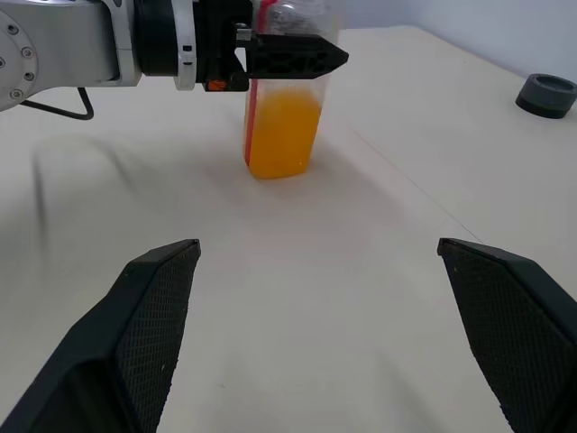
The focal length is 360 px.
**Question:** How much extra depth does the spot at pixel (415, 188) have over the spot at pixel (405, 382)?
**Answer:** About 5.4 in.

**Question:** How much extra depth does the spot at pixel (453, 229) have over the spot at pixel (45, 237)?
**Answer:** About 1.8 in.

**Question:** How much extra depth does the spot at pixel (437, 38) have over the spot at pixel (319, 56)?
**Answer:** About 18.2 in.

**Question:** i need the depth for the spot at pixel (252, 115)
**Answer:** Its depth is about 11.0 in.

